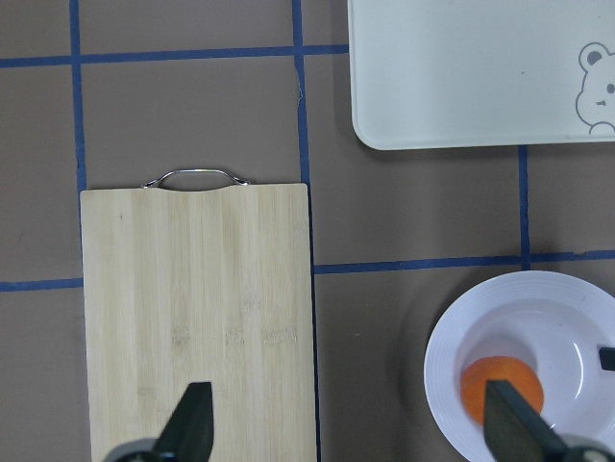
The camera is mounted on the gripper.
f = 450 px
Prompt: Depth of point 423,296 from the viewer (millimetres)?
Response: 494 millimetres

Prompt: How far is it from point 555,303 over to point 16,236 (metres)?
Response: 0.579 metres

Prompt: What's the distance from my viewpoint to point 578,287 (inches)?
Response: 18.4 inches

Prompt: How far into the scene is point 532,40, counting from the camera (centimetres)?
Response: 48.6 centimetres

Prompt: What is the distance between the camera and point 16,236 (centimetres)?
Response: 47.9 centimetres

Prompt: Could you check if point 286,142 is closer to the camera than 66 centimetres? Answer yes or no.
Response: yes

